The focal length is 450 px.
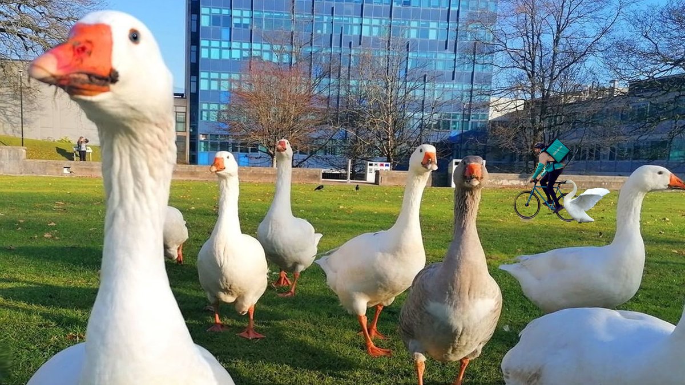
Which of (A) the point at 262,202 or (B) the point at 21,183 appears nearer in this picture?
(A) the point at 262,202

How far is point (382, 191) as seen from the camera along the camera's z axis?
20.7m

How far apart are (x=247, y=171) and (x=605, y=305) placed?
22.1 metres

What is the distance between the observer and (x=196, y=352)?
5.70 ft

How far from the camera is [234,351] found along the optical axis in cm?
439

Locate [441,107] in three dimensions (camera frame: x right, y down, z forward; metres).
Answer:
(9.55, -8.20, 43.47)

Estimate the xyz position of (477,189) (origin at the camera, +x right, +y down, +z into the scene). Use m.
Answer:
(1.10, -0.02, 3.67)

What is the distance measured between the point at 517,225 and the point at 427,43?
37.3 metres

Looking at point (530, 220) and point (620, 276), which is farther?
point (530, 220)

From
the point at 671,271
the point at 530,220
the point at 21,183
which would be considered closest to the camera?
the point at 671,271

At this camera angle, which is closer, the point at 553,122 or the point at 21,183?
the point at 21,183

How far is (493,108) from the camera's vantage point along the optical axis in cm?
3466

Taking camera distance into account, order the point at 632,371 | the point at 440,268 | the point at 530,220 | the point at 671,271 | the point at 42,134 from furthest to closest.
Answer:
the point at 42,134, the point at 530,220, the point at 671,271, the point at 440,268, the point at 632,371

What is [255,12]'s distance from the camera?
4312cm

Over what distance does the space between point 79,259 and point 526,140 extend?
100 ft

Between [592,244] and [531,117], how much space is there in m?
24.0

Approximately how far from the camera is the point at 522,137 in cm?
3231

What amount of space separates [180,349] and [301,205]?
1236 centimetres

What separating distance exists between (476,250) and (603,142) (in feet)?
105

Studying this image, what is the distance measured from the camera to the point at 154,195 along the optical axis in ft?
5.29

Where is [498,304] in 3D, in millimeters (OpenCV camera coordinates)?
(1248, 899, 3605)

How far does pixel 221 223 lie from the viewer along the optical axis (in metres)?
4.61

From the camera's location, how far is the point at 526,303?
585 centimetres
